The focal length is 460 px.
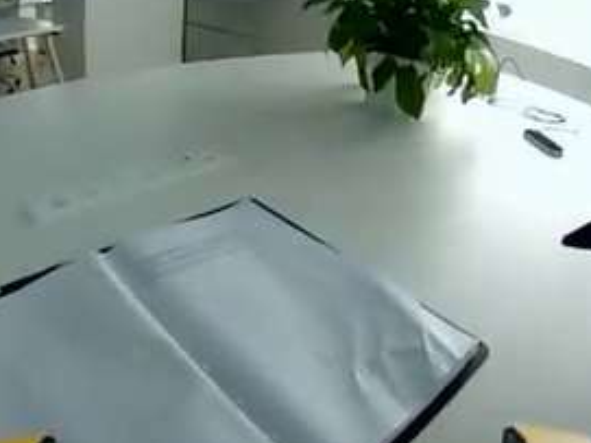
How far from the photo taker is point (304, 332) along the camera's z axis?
0.349m

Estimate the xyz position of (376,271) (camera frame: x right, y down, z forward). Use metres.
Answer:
(0.079, 0.049, 0.446)

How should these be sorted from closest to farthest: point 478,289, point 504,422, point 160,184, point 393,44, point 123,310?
point 504,422 < point 123,310 < point 478,289 < point 160,184 < point 393,44

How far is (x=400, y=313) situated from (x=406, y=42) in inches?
24.02

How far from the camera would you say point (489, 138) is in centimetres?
89.0

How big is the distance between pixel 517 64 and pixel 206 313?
7.748 ft

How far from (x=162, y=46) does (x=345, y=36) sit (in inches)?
93.75

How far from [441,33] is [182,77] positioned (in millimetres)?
613

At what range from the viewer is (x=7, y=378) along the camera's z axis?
274mm

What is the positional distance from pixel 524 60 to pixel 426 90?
5.583 ft

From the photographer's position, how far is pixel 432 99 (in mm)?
1113

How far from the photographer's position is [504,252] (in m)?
0.506

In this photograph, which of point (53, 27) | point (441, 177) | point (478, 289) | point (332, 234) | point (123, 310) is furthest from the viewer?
point (53, 27)

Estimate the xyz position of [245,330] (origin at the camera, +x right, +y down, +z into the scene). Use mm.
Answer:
(-38, 83, 344)

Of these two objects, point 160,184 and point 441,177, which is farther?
point 441,177

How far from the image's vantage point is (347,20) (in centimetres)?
86.6

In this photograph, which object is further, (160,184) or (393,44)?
(393,44)

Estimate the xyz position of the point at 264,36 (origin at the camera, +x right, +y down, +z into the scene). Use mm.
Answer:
(-219, -1381, 3232)

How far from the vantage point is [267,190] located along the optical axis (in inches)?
22.52

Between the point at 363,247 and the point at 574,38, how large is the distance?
2229 mm

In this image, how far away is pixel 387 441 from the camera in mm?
268

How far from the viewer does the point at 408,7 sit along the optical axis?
2.669ft

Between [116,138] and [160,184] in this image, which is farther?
[116,138]
